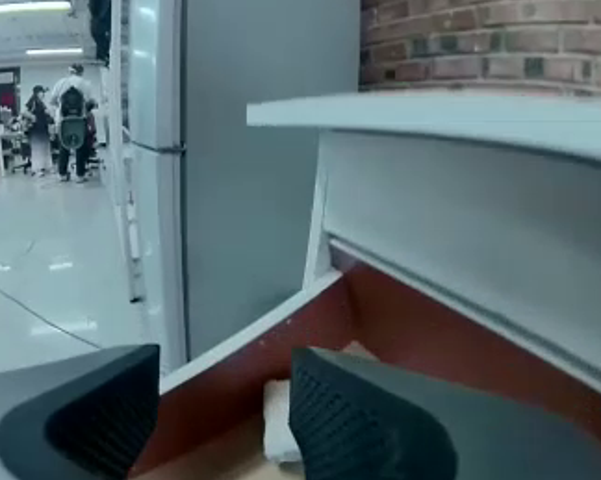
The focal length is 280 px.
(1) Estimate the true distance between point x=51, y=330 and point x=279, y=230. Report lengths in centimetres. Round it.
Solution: 92 cm
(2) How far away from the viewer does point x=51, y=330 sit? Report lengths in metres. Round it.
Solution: 0.75 m
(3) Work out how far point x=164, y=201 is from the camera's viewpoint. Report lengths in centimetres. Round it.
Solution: 48 cm
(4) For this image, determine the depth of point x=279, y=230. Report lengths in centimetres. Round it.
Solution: 69 cm
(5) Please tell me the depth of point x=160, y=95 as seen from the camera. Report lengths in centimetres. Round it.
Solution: 40 cm
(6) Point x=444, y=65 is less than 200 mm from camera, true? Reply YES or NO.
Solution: NO
